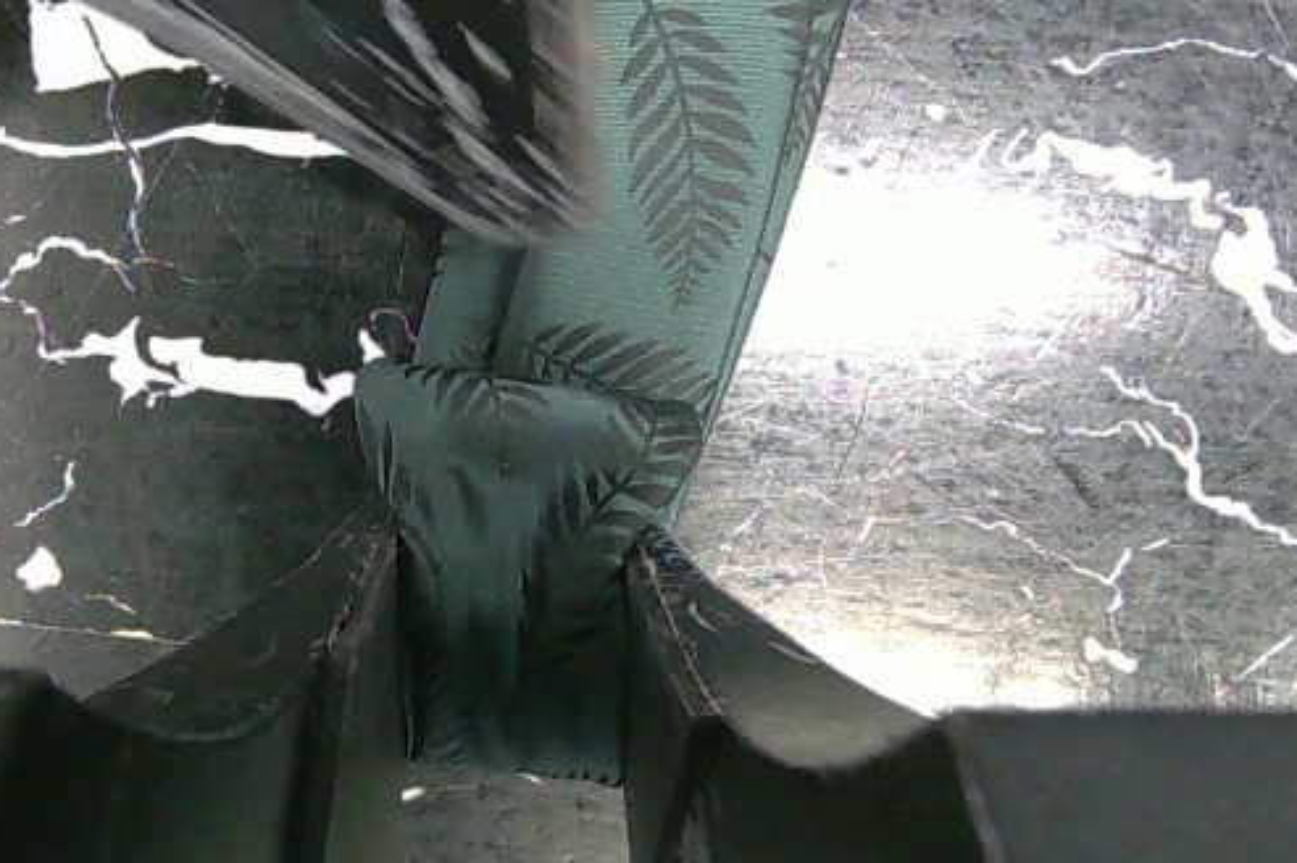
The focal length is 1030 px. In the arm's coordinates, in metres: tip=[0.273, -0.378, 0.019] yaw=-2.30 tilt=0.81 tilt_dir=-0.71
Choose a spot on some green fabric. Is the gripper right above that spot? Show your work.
Green fabric: pixel (540, 430)
Going straight down, the gripper lands at: (522, 521)
Offset right in the image: about 0.002 m
Offset up in the image: about 0.015 m
Image right, in the arm's axes = (cos(yaw), sin(yaw)) = (cos(-2.30), sin(-2.30)) = (-0.666, -0.746)
Image up, in the arm's axes = (-sin(yaw), cos(yaw)) = (0.746, -0.666)
Move = offset right * image right + offset up * image up = 0.002 * (-0.666, -0.746) + 0.015 * (0.746, -0.666) = (0.010, -0.011) m
New position = tip + move = (0.273, -0.378) + (0.010, -0.011) = (0.283, -0.389) m
Distance to move = sqrt(0.010^2 + (-0.011)^2) = 0.015 m
Lined up (within 0.02 m)? 0.015 < 0.02, so yes
